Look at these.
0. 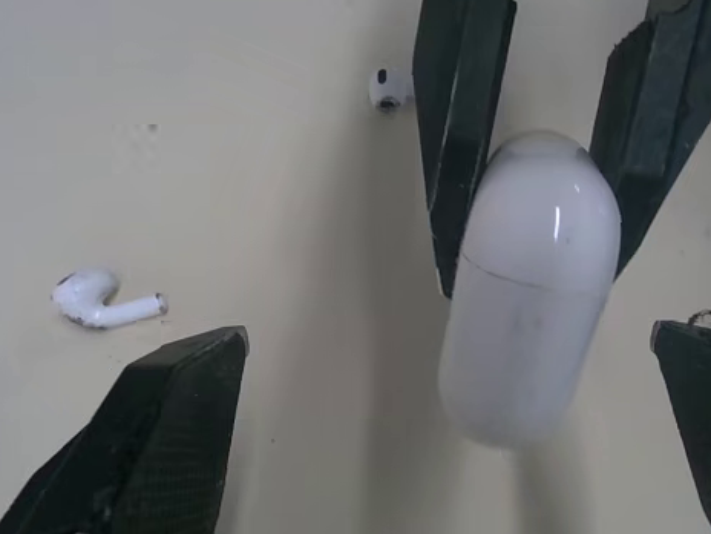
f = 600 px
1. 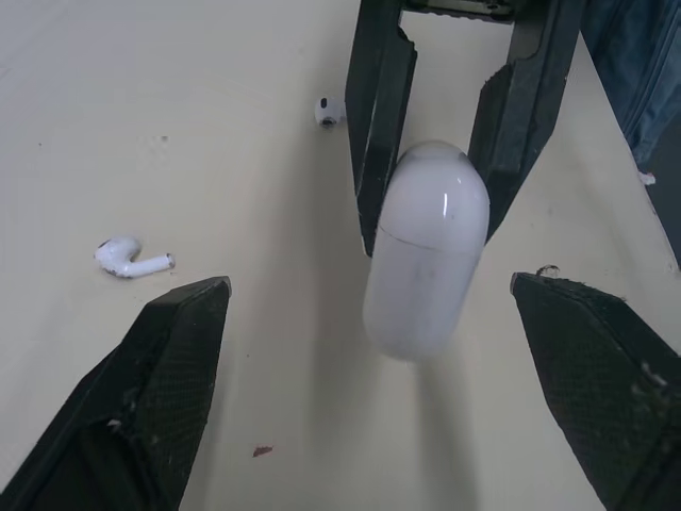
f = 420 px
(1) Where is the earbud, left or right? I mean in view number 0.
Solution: left
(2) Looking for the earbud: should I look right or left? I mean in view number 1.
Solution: left
